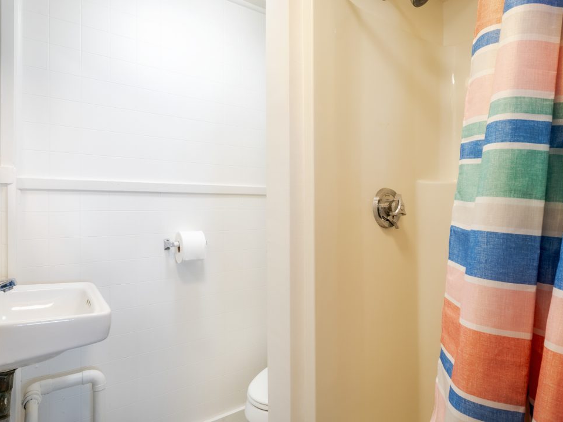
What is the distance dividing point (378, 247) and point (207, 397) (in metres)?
1.40

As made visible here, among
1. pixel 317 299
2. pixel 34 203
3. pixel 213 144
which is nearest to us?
pixel 317 299

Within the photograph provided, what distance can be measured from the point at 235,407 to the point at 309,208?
5.23 feet

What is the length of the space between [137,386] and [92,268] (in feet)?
1.98

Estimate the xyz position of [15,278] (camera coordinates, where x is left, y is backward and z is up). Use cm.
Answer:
(104, -130, -27)

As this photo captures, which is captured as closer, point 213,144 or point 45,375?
point 45,375

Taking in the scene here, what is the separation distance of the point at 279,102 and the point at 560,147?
535 mm

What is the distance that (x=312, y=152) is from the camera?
744 millimetres

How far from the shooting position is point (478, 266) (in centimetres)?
48

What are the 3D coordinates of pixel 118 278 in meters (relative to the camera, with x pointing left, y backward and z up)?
(0.75, -1.52, -0.31)

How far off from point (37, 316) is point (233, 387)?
1.07 metres

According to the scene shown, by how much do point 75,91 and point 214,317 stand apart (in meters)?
1.26

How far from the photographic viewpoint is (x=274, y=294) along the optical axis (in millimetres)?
786

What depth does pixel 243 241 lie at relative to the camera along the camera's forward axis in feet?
6.13

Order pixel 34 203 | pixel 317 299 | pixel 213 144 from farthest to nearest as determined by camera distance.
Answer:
pixel 213 144
pixel 34 203
pixel 317 299

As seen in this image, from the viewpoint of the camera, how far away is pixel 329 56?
30.2 inches

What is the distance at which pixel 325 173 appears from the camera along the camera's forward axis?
30.1 inches

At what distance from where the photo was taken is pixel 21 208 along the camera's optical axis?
1335 millimetres

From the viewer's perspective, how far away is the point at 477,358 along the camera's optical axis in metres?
0.47

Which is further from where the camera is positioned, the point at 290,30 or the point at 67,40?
the point at 67,40

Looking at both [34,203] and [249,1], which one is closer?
[34,203]

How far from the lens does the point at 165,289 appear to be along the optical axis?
163cm

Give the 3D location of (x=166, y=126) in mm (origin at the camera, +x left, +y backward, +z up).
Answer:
(568, -1640, 418)
